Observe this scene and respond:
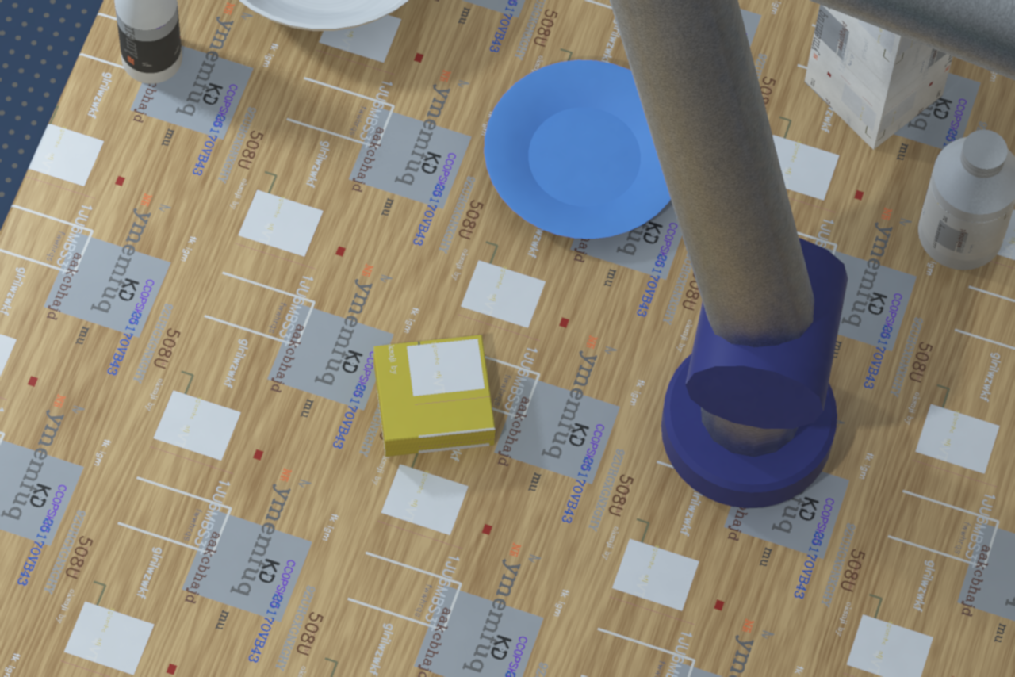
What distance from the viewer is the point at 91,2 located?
366.2 cm

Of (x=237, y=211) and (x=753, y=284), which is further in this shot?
(x=237, y=211)

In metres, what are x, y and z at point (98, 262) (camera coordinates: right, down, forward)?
(-0.282, -0.052, 2.691)

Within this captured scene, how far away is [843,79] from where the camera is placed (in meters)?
2.714

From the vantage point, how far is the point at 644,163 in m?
2.730

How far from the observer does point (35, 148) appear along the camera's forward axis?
3594 mm

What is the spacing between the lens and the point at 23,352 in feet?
8.728

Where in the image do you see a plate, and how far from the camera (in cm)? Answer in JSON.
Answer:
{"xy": [576, 151], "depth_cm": 273.5}

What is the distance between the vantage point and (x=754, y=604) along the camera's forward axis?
2596 mm

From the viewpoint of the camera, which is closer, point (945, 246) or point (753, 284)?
point (753, 284)

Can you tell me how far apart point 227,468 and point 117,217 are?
0.677ft

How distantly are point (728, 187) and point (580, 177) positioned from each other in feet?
1.487

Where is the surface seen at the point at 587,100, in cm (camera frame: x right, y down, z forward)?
(5.7, -16.8, 275.0)

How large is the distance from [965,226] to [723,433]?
22.7cm

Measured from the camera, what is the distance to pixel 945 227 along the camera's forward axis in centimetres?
266.3

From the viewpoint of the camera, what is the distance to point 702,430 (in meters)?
2.611

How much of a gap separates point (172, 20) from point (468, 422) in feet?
1.157

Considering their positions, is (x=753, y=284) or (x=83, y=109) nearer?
(x=753, y=284)
